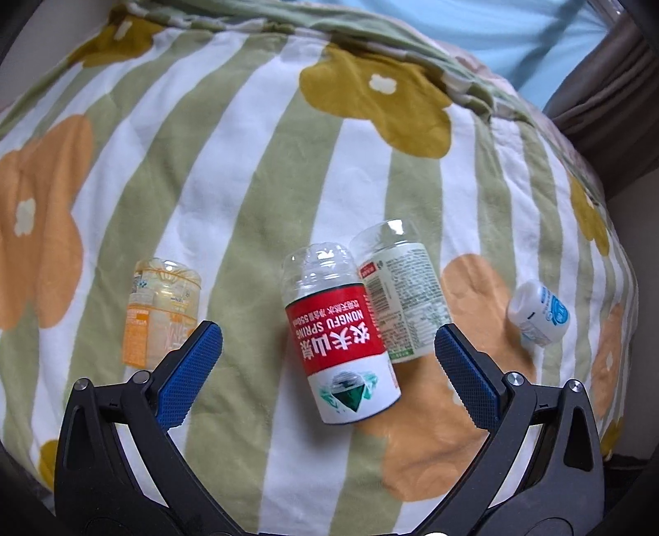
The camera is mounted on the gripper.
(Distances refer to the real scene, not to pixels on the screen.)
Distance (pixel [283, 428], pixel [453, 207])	11.8 in
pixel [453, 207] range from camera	11.1 in
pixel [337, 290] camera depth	6.4 in
